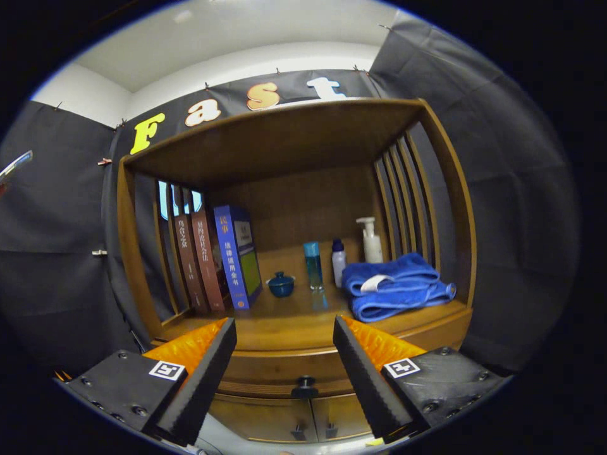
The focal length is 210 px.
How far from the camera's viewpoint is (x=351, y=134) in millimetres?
365

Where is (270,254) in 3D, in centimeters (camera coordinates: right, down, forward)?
(-9.4, 8.9, 58.9)

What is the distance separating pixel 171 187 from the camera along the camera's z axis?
0.415m

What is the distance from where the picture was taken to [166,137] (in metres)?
0.874

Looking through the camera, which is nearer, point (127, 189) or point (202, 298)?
point (127, 189)

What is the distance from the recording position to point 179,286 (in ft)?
1.273

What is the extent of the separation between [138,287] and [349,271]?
0.384 m

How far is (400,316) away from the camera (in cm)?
27.1

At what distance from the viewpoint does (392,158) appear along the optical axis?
0.439m

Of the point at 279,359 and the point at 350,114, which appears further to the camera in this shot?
the point at 350,114

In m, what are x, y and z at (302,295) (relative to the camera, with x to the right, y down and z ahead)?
(0.000, 0.188, 0.477)

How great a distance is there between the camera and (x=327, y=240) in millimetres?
586

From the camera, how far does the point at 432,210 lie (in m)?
0.336

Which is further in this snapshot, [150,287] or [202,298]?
[150,287]

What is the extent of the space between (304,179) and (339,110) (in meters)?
0.328

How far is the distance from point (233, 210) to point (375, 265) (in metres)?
0.338

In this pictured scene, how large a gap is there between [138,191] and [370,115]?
45.62 inches
